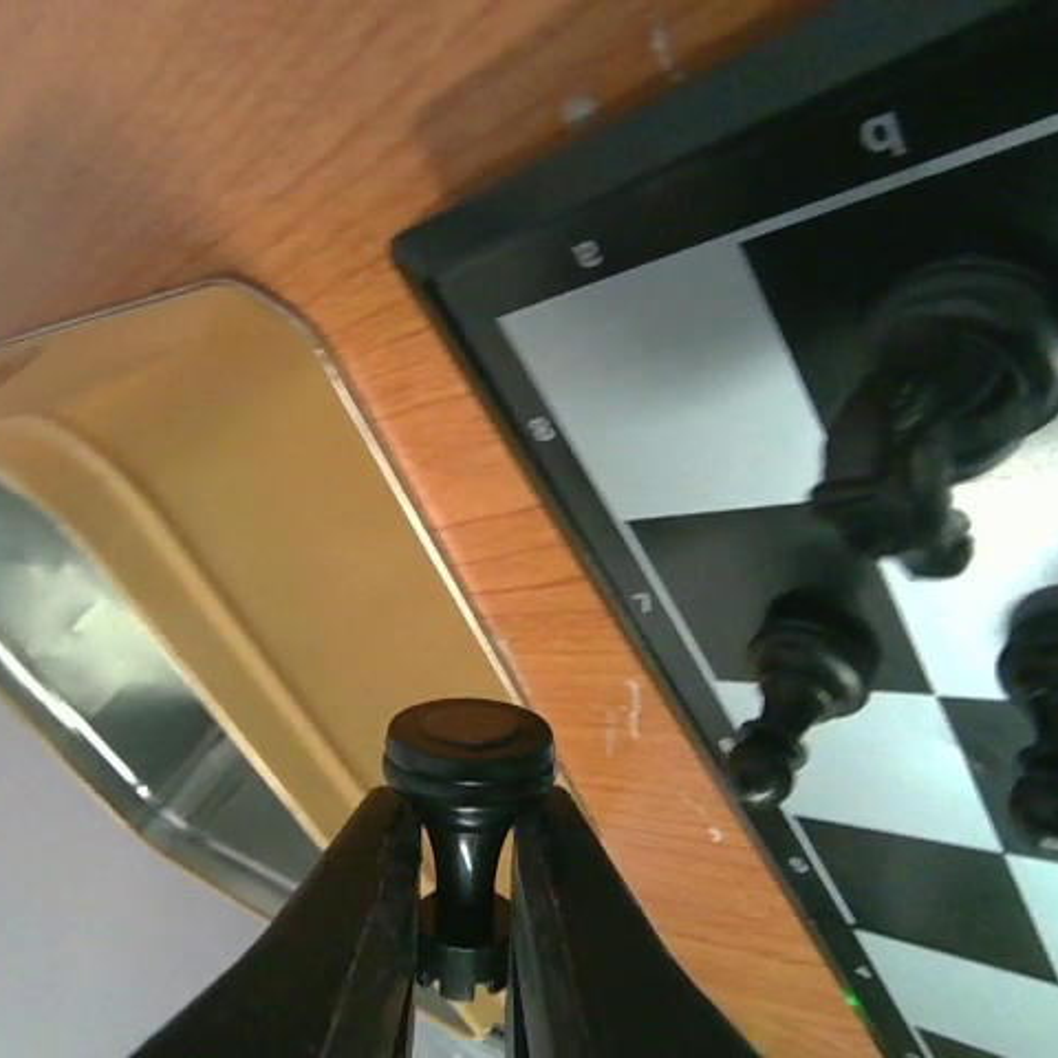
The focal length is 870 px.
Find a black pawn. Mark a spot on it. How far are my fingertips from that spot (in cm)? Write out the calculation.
Where the fingertips would meet: at (477, 818), depth ~ 9.6 cm
Black pawn: at (814, 655), depth ~ 10.6 cm
Ahead = object depth - fingertip depth = 10.6 - 9.6 = 1.0 cm
Right of the fingertips ~ 4.2 cm
Down from the fingertips ~ -1.6 cm
Distance = sqrt(ahead**2 + right**2 + down**2) = sqrt(1.0**2 + 4.2**2 + (-1.6)**2) = 4.6 cm
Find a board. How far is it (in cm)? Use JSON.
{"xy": [653, 298], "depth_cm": 9.3}
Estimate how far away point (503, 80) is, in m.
0.104
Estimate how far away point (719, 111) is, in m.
0.076
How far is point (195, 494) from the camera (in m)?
0.139
